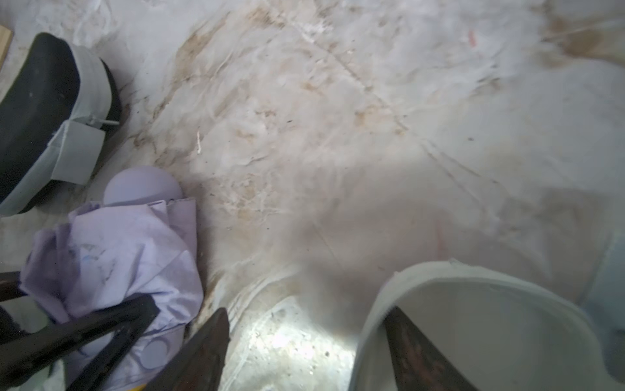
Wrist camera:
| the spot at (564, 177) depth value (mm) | 95 |
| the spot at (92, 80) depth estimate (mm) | 170 |
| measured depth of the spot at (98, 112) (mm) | 173 |
